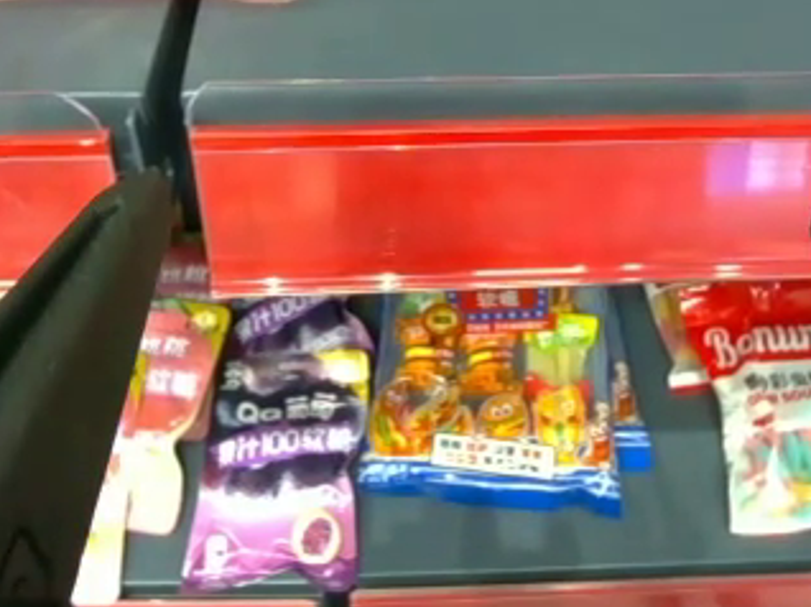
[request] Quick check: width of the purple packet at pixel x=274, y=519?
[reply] about 8.7 cm
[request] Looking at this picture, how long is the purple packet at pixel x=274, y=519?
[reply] about 13.1 cm
